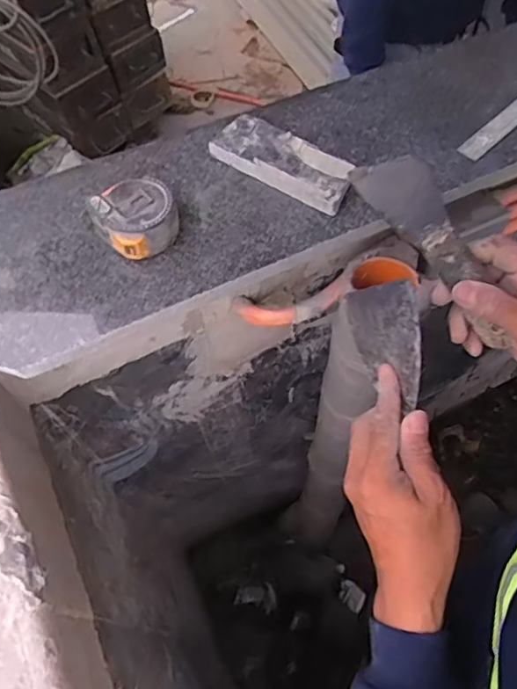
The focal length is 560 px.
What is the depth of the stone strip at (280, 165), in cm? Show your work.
Opposite edges: (221, 130), (346, 193)
Real size ≈ 14.2 cm
Size in the image = √((346 - 221)² + (193 - 130)²) = 140 px
Depth = focal length · real size / size in the image = 560 · 14.2 / 140 = 56.8 cm
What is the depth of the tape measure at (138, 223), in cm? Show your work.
Opposite edges: (88, 213), (179, 213)
Real size ≈ 8.3 cm
Size in the image = 179 - 88 = 91 px
Depth = focal length · real size / size in the image = 560 · 8.3 / 91 = 51.1 cm
